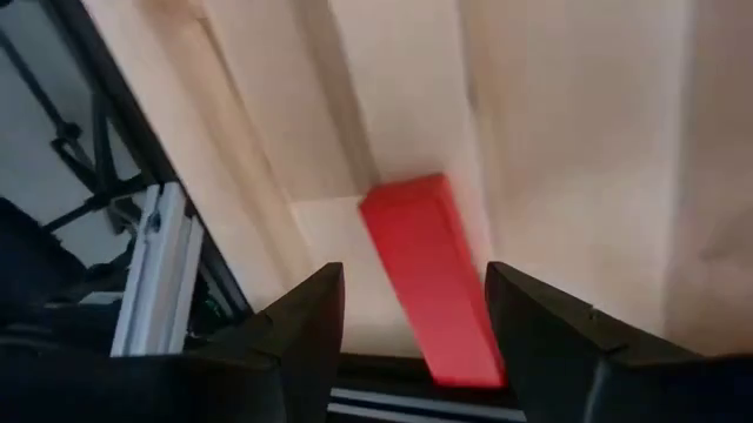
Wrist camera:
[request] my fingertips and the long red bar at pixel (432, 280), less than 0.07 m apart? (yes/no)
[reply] Yes
